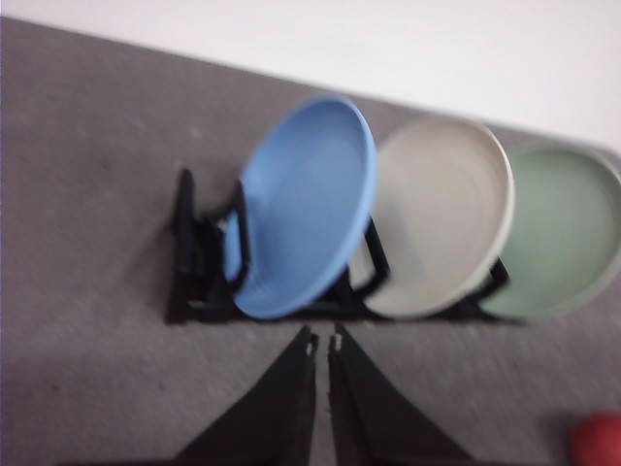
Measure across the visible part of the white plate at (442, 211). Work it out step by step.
Real size ≈ 18.6 cm
Opposite edges: (436, 310), (449, 118)
Size in pixels = √((449 - 436)² + (310 - 118)²) = 192 px
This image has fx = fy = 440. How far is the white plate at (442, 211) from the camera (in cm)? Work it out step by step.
Distance = focal length · real size / size in pixels = 440 · 18.6 / 192 = 42.6 cm
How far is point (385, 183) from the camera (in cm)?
48.8
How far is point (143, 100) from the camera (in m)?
0.572
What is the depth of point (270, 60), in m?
0.717
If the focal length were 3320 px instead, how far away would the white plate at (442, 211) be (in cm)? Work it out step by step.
Distance = focal length · real size / size in pixels = 3320 · 18.6 / 192 = 321.6 cm
